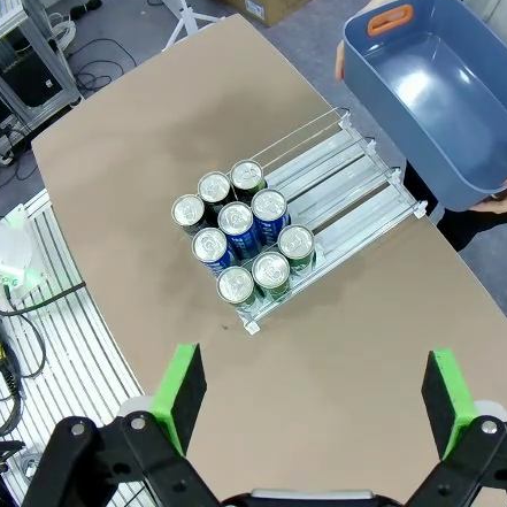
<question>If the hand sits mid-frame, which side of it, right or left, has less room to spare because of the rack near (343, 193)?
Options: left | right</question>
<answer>right</answer>
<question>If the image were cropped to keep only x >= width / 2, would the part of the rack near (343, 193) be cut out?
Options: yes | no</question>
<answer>no</answer>
